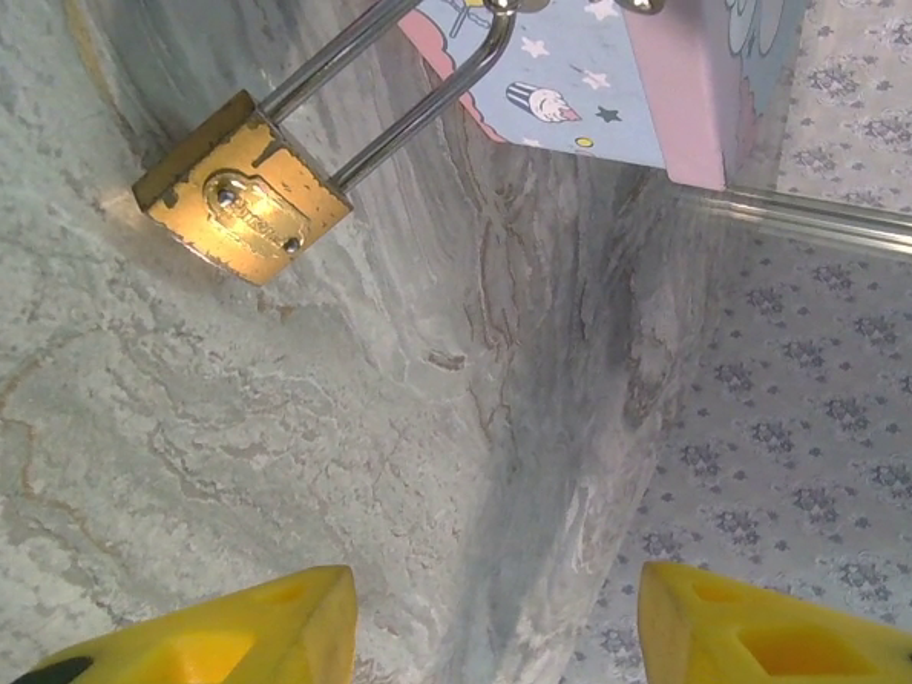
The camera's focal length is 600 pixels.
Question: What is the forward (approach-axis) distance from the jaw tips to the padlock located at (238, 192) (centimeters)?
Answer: 3.5 cm in the pointing direction.

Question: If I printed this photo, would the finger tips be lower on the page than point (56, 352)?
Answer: Yes.

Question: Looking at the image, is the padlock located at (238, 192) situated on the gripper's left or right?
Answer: The answer is left.

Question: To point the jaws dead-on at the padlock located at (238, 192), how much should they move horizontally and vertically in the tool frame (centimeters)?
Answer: Move the gripper 4.4 cm left and 5.5 cm up.

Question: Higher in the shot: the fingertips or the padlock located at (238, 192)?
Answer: In the shot, the padlock located at (238, 192) appears higher than the fingertips.

